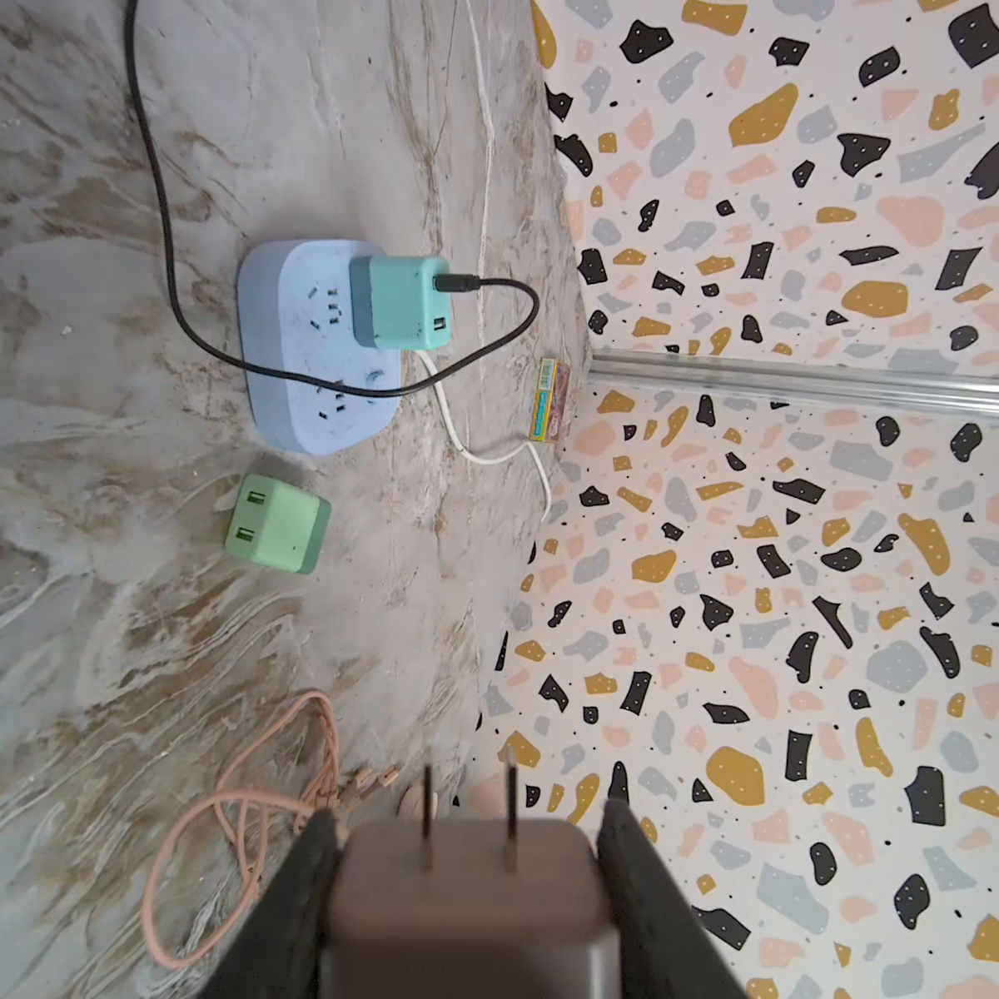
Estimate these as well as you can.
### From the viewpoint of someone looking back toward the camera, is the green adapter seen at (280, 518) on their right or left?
right

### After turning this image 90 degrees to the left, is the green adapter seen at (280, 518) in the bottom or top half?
bottom

